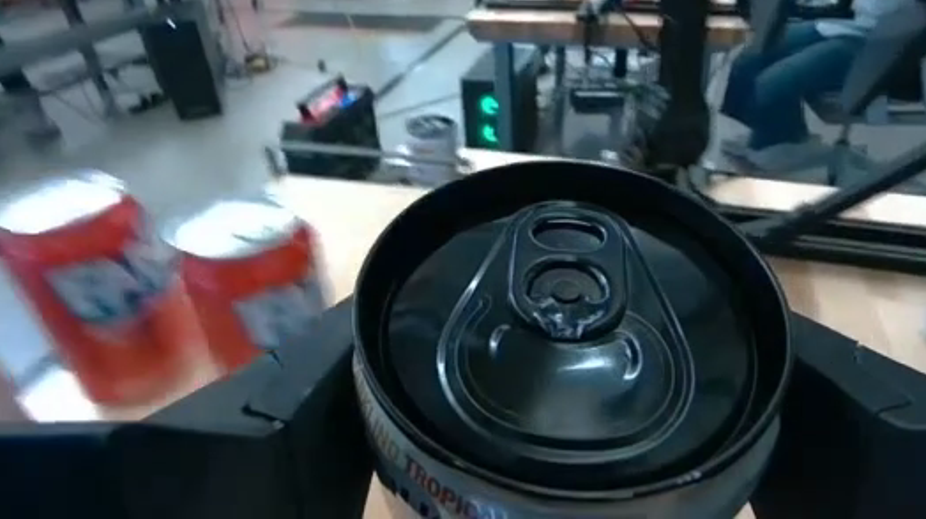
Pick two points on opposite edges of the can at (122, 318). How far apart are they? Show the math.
True size ≈ 13.4 cm
Edges: (40, 182), (167, 393)
Apparent size = √((167 - 40)² + (393 - 182)²) = 246 px
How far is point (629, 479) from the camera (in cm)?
6.3
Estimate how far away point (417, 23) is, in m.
5.060
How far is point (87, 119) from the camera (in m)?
3.489
